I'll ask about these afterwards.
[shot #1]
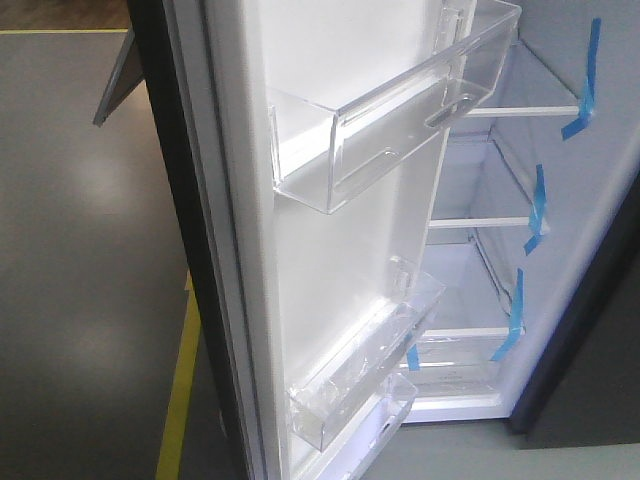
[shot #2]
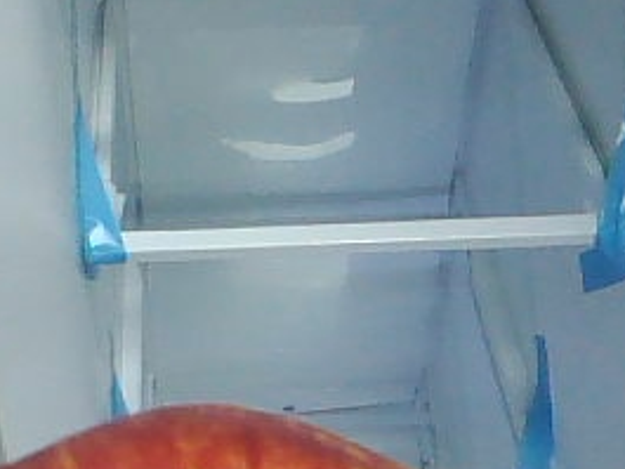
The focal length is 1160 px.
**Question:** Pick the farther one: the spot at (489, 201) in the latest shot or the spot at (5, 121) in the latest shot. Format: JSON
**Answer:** {"answer": "spot at (489, 201) in the latest shot"}

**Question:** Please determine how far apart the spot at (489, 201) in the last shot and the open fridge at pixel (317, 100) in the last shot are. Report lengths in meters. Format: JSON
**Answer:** {"answer_m": 0.178}

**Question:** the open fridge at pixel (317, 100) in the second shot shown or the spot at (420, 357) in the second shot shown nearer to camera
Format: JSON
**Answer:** {"answer": "open fridge at pixel (317, 100) in the second shot shown"}

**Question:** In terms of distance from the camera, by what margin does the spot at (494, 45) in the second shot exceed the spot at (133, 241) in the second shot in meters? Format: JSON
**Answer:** {"answer_m": 0.407}

